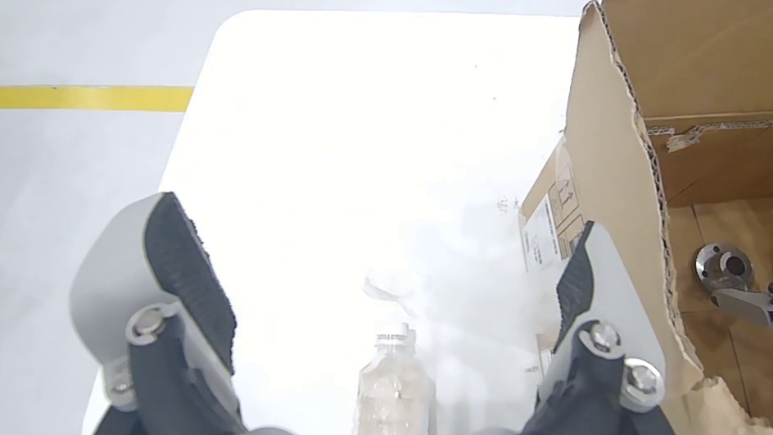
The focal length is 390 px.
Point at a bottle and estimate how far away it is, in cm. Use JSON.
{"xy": [395, 389], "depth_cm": 32.8}
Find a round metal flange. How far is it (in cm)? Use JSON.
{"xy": [722, 265], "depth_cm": 36.9}
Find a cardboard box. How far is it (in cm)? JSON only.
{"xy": [733, 47], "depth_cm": 23.3}
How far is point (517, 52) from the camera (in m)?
0.498
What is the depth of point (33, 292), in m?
1.049
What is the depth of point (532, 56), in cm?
49.5
